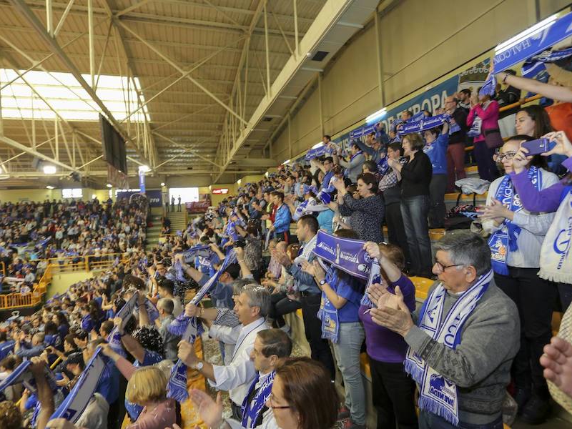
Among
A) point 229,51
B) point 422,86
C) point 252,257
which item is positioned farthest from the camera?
point 229,51

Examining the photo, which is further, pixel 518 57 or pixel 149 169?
pixel 149 169

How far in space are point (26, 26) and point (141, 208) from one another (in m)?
17.7

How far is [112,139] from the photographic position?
9.65 metres

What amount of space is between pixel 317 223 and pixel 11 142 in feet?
42.3

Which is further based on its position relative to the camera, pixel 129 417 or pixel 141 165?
pixel 141 165

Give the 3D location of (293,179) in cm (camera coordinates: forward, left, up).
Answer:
(911, -22, 96)

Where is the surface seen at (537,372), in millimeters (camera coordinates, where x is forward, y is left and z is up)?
(1892, -1491, -939)

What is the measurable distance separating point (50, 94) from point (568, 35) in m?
18.2

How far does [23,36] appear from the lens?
386 inches

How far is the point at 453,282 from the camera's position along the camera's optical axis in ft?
4.92

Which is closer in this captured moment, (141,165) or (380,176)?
(380,176)

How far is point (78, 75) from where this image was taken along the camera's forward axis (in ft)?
22.7

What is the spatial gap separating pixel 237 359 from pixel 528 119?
2.60 metres

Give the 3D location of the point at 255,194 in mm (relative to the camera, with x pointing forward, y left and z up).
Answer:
(12259, 1119, 759)

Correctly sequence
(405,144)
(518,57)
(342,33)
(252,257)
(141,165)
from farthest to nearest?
1. (141,165)
2. (342,33)
3. (252,257)
4. (405,144)
5. (518,57)

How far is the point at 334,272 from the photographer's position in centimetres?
252

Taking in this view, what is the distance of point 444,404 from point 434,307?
431 mm

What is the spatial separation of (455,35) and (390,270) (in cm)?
713

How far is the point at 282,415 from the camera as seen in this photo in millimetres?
1316

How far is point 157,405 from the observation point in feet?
7.13

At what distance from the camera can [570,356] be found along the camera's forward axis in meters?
0.76

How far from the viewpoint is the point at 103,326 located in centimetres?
414
